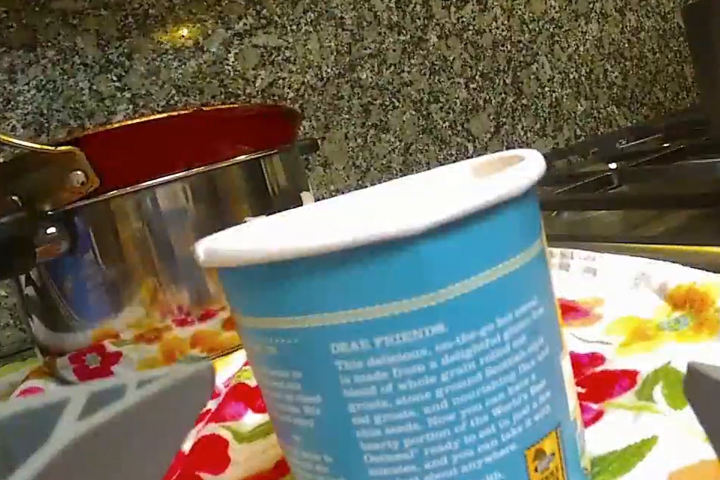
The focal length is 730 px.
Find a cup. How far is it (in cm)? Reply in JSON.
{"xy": [396, 315], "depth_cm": 14.2}
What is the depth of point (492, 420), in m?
0.150
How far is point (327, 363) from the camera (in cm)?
14.7
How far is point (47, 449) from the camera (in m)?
0.077
